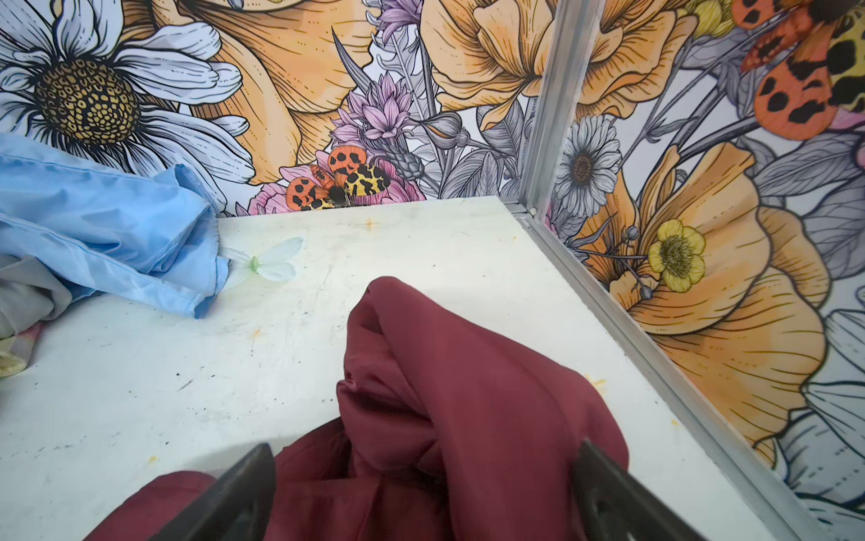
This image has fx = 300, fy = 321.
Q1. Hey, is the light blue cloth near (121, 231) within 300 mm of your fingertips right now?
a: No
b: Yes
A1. a

